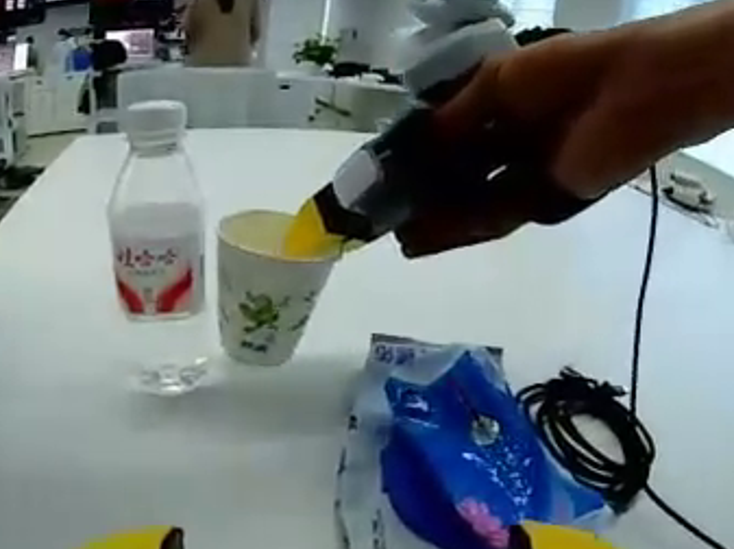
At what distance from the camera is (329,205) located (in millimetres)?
250

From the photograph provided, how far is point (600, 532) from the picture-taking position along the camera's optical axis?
0.21 meters

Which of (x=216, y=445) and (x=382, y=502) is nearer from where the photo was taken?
(x=382, y=502)

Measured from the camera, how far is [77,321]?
0.31m

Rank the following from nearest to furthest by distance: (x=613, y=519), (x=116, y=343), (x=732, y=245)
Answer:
1. (x=613, y=519)
2. (x=116, y=343)
3. (x=732, y=245)

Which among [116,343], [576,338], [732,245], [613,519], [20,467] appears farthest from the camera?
[732,245]

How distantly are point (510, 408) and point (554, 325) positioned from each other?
20.5 cm

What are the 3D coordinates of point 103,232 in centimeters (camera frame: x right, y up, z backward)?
(-29.9, 5.6, -46.5)

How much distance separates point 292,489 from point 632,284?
1.783ft

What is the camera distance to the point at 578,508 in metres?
0.18

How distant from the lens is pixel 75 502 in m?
0.18

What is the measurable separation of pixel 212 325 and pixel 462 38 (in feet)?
0.87

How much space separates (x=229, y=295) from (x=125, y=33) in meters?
3.40

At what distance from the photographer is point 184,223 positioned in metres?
0.22

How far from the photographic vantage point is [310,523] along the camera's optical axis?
20.3 centimetres

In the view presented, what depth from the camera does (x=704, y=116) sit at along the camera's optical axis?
0.14 meters

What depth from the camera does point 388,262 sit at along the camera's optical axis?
0.49 meters

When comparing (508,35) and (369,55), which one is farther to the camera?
(369,55)

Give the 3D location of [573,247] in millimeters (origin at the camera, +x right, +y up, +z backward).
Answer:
(313, 47, -649)

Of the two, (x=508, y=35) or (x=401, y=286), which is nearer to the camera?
(x=508, y=35)

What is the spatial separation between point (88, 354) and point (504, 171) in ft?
0.97

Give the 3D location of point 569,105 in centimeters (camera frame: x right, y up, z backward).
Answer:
(8.5, 7.3, -17.2)

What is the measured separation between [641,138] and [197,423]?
270 mm
